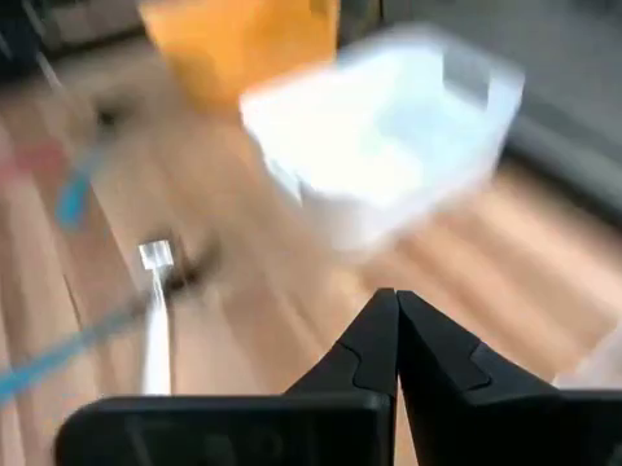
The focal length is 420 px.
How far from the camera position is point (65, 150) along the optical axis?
0.47 metres

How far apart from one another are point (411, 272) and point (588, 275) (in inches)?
5.01

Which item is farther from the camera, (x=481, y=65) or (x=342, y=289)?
(x=481, y=65)

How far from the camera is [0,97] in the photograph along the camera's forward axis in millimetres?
558

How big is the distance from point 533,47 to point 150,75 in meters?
2.21

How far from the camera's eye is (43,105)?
1.755ft

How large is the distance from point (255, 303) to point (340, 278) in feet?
0.21

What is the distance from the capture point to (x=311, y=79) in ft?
1.15

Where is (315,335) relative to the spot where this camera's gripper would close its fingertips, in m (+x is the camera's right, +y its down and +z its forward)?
(-0.019, 0.050, 0.176)

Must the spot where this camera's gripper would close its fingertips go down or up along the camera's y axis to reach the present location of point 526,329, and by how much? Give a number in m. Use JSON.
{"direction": "down", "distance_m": 0.045}

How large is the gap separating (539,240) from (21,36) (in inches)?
26.23

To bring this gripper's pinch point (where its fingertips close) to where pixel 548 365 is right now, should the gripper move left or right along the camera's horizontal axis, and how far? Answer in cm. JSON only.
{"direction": "right", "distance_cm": 12.4}

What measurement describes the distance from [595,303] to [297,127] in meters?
0.27

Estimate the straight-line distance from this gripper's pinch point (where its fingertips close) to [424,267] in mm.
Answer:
209

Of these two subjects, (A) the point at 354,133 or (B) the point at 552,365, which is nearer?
(B) the point at 552,365

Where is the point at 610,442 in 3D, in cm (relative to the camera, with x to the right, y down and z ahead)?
(2.6, 1.8, 3.3)

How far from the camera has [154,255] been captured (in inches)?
13.69

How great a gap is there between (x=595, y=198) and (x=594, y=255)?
6.1 cm

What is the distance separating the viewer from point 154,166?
429mm

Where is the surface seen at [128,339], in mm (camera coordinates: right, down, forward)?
(-123, 73, 303)

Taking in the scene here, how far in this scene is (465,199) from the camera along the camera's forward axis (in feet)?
1.13

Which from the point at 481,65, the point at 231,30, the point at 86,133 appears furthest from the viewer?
the point at 231,30

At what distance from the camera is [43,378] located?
29.3 cm

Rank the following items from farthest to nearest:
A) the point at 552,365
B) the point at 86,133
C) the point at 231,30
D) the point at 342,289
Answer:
the point at 231,30 > the point at 86,133 > the point at 342,289 > the point at 552,365

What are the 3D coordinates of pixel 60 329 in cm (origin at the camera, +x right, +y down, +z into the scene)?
(-17.6, 6.8, 31.7)

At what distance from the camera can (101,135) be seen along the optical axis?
1.561 feet

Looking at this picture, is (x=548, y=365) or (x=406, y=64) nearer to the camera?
(x=548, y=365)
